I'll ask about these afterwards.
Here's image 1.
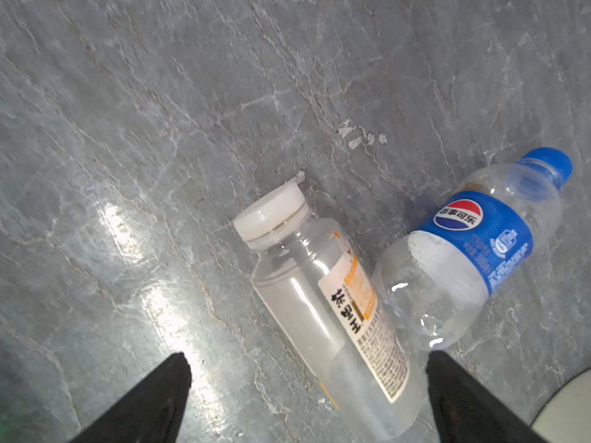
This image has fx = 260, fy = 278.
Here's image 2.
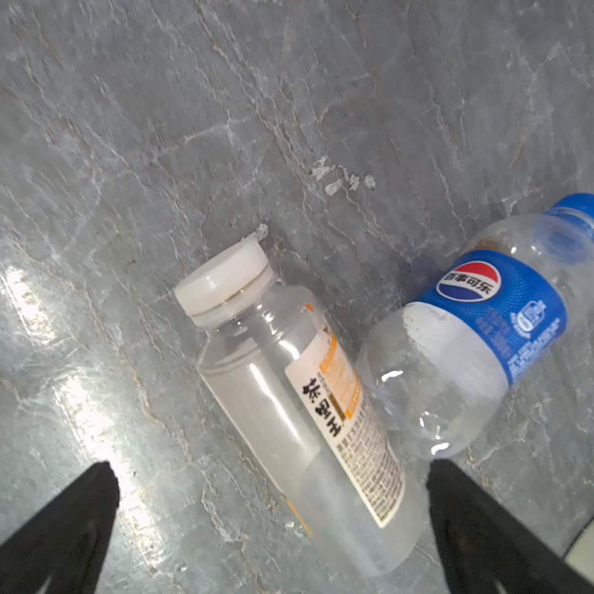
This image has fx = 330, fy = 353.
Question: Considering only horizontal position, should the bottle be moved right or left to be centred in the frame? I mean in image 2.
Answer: left

